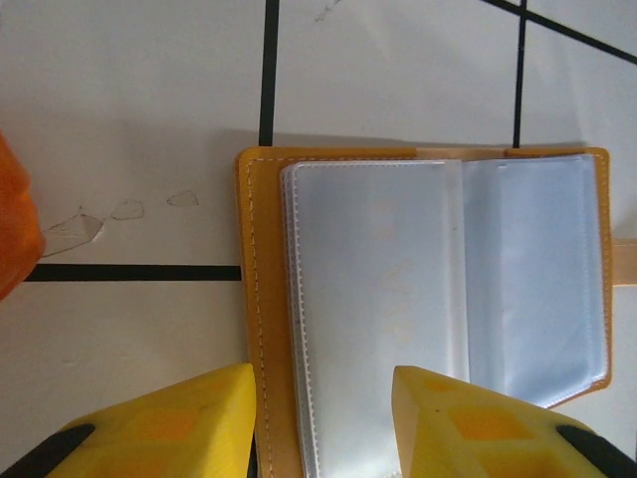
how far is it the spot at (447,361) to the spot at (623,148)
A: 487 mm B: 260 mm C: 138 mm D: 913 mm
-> C
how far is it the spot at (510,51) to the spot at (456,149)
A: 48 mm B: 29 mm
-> A
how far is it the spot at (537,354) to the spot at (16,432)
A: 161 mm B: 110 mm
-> A
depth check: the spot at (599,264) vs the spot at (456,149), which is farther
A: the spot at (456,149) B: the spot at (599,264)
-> B
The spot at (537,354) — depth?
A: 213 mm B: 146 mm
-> B
